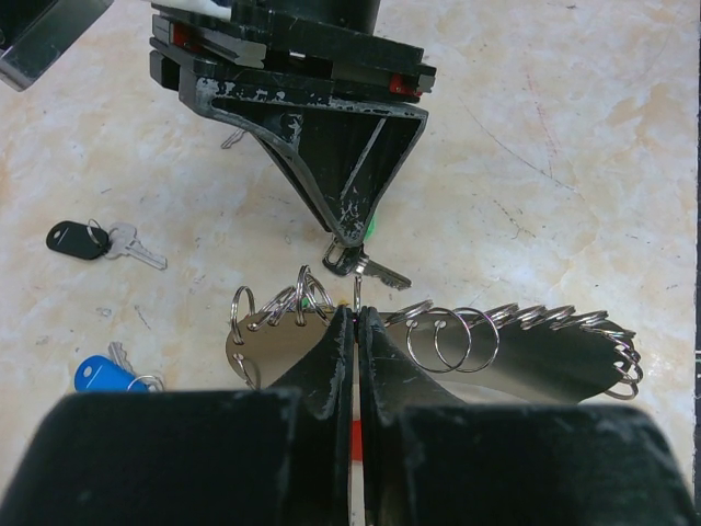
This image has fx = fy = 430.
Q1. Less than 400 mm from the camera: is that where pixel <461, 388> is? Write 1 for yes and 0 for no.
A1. 1

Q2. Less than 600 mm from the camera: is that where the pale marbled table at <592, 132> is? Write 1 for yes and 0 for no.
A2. 1

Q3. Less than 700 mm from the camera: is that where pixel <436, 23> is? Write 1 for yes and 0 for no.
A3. 1

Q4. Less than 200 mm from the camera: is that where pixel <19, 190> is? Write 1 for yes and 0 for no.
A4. 0

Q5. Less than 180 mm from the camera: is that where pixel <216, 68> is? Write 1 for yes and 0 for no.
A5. 1

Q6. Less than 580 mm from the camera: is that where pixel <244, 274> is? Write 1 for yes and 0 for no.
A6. 1

